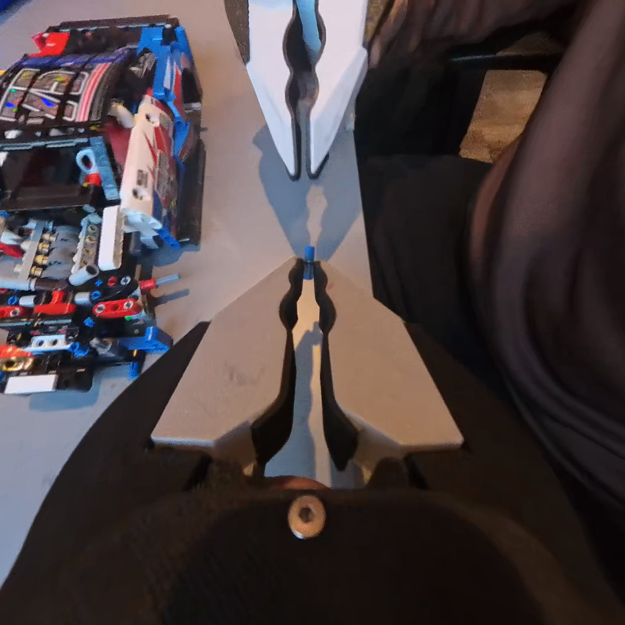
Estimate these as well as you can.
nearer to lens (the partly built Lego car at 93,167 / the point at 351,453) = The point at 351,453
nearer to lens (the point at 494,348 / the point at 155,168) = The point at 155,168
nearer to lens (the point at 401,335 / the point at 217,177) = The point at 401,335
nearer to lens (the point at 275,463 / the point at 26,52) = The point at 275,463
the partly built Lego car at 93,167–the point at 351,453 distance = 21.3 cm
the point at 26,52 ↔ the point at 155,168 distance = 27.6 cm
